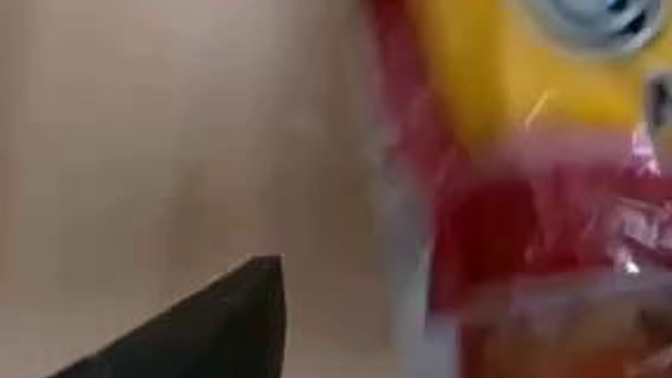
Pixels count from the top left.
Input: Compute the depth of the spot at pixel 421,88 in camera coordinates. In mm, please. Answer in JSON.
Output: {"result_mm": 109}
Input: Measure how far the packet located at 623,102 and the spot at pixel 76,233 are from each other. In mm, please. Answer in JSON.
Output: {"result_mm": 80}
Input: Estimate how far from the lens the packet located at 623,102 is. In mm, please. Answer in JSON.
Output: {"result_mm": 104}
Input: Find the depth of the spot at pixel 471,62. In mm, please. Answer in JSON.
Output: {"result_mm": 105}
